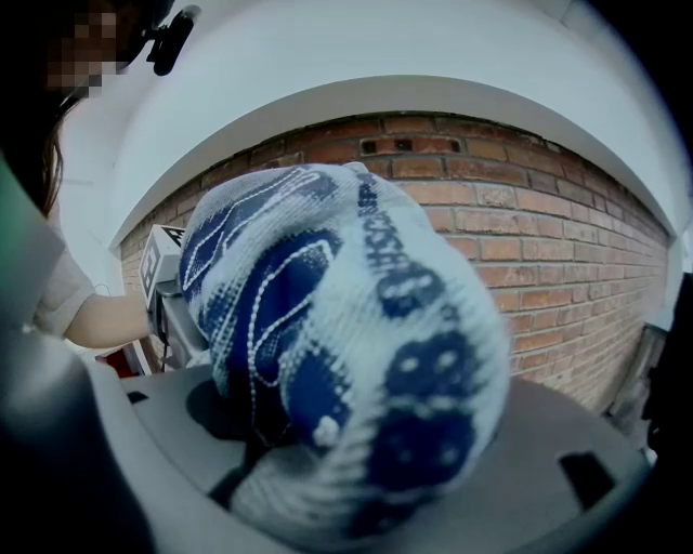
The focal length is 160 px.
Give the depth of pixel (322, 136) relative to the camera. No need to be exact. ~31 centimetres
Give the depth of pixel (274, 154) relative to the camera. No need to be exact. ~35 centimetres
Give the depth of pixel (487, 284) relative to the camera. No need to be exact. ~28 centimetres
